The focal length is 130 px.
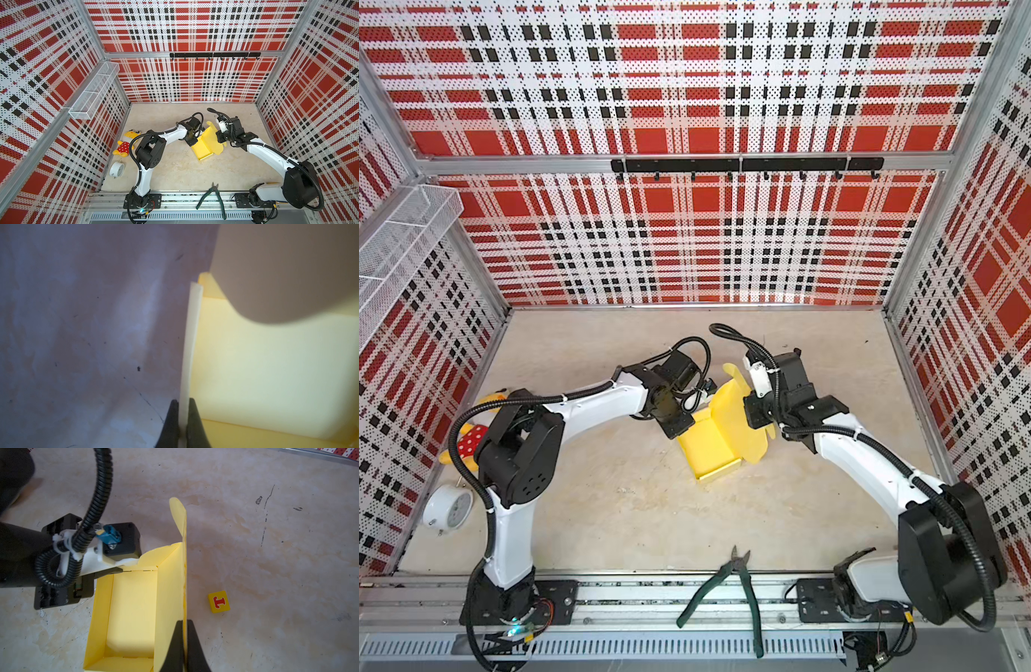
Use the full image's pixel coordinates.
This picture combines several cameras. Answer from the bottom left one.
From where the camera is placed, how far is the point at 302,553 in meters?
0.231

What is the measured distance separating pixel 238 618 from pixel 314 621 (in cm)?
11.7

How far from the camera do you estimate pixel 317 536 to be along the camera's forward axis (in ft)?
0.777

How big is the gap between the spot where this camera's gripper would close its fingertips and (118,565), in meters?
0.094

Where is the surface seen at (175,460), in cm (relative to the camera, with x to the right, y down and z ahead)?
(-1.6, -24.3, 33.6)

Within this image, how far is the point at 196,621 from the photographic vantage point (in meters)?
0.220

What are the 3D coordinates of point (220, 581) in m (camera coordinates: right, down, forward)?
(0.073, 0.043, 0.234)

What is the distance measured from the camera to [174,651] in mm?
64

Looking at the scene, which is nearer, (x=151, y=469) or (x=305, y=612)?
(x=305, y=612)

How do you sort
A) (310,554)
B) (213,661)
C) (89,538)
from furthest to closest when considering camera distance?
1. (310,554)
2. (213,661)
3. (89,538)

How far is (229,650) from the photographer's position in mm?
203

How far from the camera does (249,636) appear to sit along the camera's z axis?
205 mm

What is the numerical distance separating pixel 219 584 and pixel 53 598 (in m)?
0.233

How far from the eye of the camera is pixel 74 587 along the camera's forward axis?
0.141 m

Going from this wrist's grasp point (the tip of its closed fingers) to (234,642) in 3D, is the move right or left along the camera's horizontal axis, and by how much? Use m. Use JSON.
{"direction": "right", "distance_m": 0.087}

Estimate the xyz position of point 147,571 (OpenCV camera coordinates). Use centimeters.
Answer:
(-7.0, 2.7, 25.2)

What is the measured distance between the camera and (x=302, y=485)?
0.270m

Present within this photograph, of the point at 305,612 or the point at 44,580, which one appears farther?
the point at 305,612

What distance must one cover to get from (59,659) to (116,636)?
0.111 meters

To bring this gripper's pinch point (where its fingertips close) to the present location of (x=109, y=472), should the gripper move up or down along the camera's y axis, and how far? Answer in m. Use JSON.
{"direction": "up", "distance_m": 0.104}

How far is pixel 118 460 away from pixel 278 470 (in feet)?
1.375

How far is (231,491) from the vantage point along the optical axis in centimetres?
28.7

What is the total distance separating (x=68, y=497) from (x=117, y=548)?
0.355 metres

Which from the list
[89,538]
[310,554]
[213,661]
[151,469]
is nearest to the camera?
[89,538]

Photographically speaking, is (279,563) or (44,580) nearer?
(44,580)

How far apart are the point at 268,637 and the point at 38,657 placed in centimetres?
41.3

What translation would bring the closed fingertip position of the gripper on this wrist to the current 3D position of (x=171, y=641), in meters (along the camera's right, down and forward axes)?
(-0.005, -0.005, -0.023)
